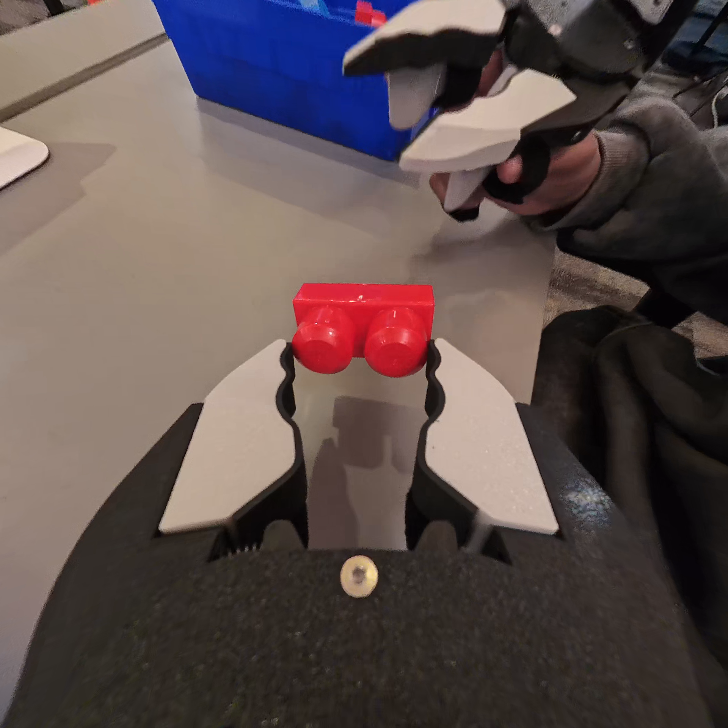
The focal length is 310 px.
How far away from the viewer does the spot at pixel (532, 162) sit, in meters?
0.162
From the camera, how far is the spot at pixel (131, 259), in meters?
0.249
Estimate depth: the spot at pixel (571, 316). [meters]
0.362
